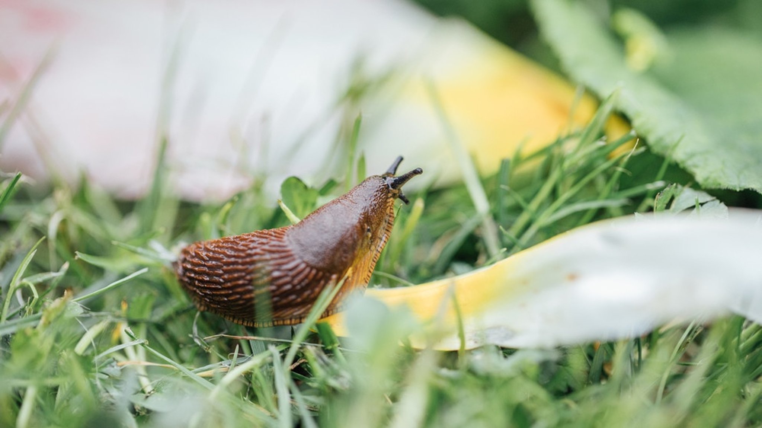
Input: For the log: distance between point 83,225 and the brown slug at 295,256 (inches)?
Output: 3.4 inches
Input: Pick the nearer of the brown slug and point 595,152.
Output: The brown slug
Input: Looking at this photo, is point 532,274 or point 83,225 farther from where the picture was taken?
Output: Point 83,225
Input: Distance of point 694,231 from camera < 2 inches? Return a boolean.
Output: False
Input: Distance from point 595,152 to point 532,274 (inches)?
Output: 2.5 inches
